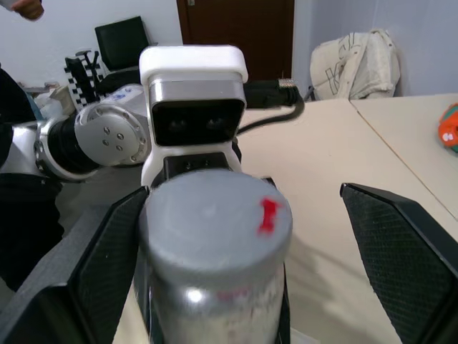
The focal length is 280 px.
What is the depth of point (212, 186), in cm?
9.3
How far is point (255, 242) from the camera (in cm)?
7.5
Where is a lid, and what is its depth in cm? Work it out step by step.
Position in the image: (217, 226)
Opposite edges: (140, 229), (291, 229)
Apparent span = 291 - 140 = 151 px
True span ~ 4.4 cm
Distance = focal length * true span / apparent span = 280 * 4.4 / 151 = 8.2 cm
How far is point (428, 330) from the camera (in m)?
0.062
